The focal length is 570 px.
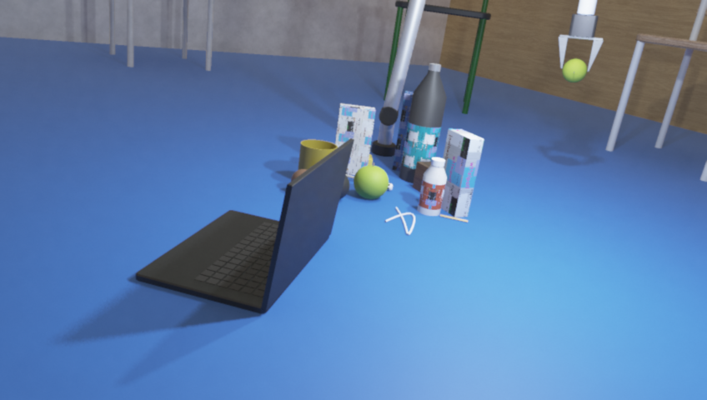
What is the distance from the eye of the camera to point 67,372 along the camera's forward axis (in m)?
0.641

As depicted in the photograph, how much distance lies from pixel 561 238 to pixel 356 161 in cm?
54.6

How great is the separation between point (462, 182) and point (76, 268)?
2.613ft

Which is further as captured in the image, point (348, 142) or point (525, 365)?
point (348, 142)

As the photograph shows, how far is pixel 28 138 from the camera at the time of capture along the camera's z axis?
1.431 metres

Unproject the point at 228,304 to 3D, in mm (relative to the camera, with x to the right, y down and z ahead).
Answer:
(-180, 151, 818)

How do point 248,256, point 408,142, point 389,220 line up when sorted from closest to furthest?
point 248,256 → point 389,220 → point 408,142

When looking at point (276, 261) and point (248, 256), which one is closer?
point (276, 261)

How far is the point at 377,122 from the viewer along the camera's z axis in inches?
87.31

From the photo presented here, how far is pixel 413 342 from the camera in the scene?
794 mm

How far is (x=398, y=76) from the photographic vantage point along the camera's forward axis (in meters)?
1.662

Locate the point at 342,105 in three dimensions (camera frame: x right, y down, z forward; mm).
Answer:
(-29, -243, 1452)

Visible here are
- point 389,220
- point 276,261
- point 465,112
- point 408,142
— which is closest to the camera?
point 276,261

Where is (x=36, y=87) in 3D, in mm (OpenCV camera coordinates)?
(-1115, -394, 1986)

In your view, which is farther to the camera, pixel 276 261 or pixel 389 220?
pixel 389 220

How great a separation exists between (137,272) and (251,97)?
1605 millimetres

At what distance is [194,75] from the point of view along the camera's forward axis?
8.810 ft

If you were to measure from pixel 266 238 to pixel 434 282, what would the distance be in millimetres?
310

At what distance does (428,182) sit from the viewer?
1.269 meters

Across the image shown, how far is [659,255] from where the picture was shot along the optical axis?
4.090 feet

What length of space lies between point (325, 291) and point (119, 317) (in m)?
0.304

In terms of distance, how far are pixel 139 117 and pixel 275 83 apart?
42.46 inches

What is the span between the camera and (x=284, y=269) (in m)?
0.833
